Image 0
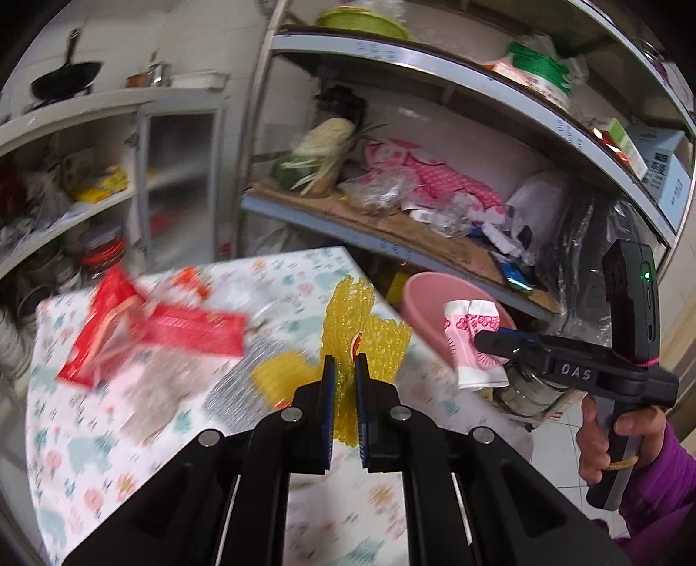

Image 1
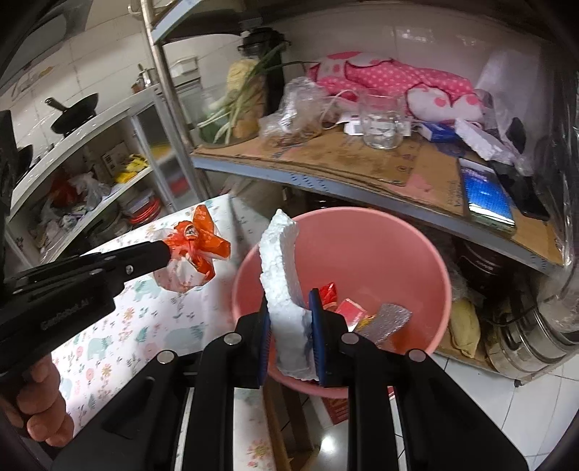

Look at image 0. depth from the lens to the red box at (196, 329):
23.2 cm
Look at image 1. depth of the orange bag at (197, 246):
15.9 cm
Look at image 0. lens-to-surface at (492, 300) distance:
46.6 cm
